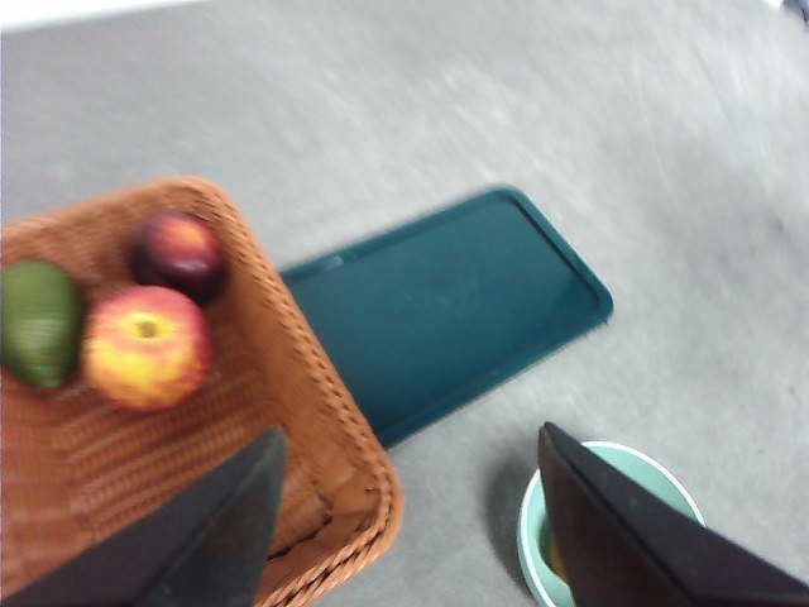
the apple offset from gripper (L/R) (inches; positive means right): -6.1
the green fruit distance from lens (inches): 13.5
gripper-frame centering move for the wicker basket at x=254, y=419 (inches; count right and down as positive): [-4.3, 5.4]
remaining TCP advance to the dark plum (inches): 10.1
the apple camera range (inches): 13.0
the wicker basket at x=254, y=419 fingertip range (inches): 11.4
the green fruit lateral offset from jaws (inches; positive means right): -8.8
